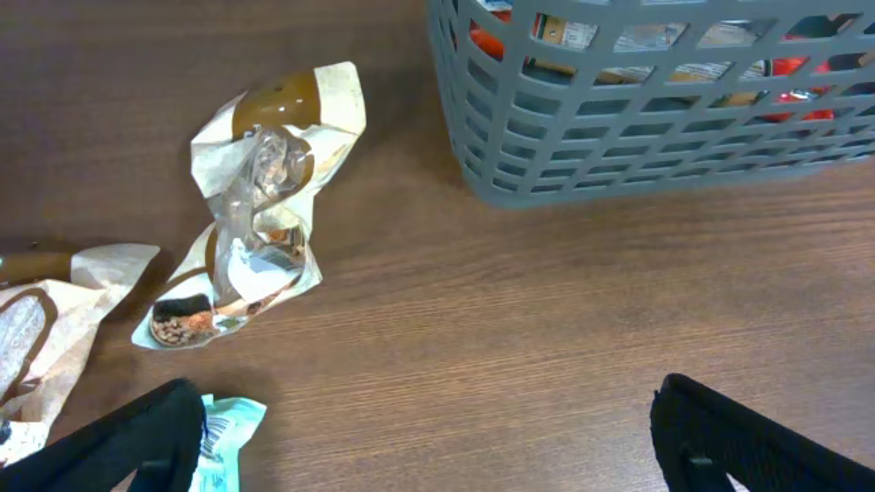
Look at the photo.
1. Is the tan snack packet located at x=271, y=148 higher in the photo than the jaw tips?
Yes.
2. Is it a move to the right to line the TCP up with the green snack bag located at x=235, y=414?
No.
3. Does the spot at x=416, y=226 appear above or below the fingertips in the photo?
Above.
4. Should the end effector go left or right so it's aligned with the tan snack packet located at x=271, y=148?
left
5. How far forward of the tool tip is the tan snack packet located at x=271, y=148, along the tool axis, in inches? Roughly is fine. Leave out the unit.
9
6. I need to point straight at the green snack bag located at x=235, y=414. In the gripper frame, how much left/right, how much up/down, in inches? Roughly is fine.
left 5 and down 5
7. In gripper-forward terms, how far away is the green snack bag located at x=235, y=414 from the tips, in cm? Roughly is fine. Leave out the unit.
12
